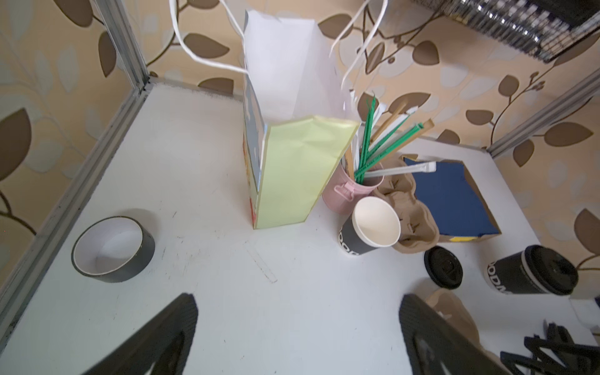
Q: From the gripper camera's point of view, where exactly is the cup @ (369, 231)? Please answer with x, y, z in cm using the axes x forward, y right, z down.
A: [35.9, 12.1, 7.0]
